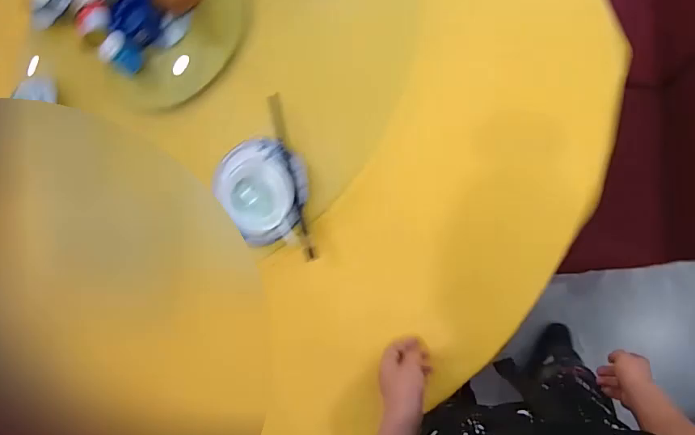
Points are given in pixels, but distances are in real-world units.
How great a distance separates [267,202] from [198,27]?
0.438 meters

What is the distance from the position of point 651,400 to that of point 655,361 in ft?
3.440

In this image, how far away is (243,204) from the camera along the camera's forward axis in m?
0.735

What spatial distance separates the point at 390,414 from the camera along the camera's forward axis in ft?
2.066

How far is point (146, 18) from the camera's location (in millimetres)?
828

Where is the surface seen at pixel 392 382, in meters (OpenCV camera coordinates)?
(0.052, 0.226, 0.660)

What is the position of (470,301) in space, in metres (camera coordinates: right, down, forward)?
(0.180, 0.127, 0.727)

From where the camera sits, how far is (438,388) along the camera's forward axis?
0.733m

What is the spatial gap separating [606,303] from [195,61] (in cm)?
390.2

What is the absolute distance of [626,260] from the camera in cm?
96.6

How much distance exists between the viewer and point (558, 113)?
72.8 cm

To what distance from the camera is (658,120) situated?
921 mm

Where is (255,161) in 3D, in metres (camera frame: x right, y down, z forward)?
(-0.142, -0.081, 0.757)

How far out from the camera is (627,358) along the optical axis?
65.0 cm

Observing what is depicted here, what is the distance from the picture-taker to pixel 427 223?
0.745 metres
